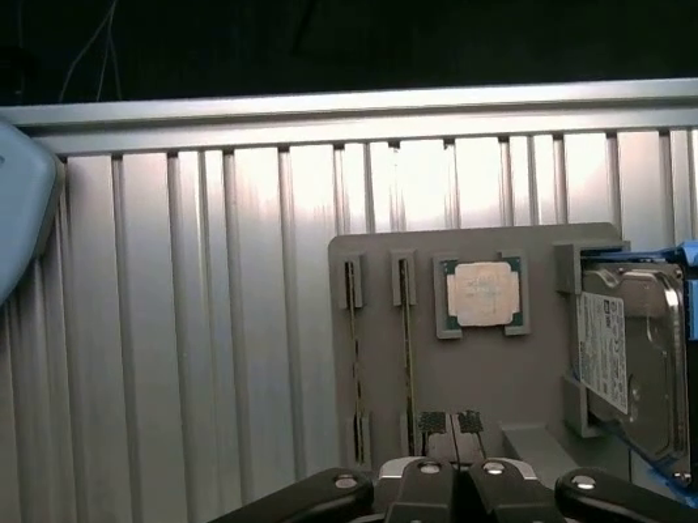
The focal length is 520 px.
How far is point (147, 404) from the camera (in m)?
0.366
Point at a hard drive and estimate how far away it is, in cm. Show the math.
Position in the image: (655, 382)
Opposite edges: (648, 262), (653, 464)
Apparent size = √((653 - 648)² + (464 - 262)²) = 202 px
Physical size ≈ 9.8 cm
Depth = focal length × physical size / apparent size = 520 × 9.8 / 202 = 25.2 cm
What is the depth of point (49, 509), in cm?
36.5
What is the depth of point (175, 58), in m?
1.143
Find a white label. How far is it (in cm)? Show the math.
Position in the image: (603, 365)
Opposite edges: (600, 296), (604, 399)
Apparent size = √((604 - 600)² + (399 - 296)²) = 103 px
Physical size ≈ 6.1 cm
Depth = focal length × physical size / apparent size = 520 × 6.1 / 103 = 30.8 cm
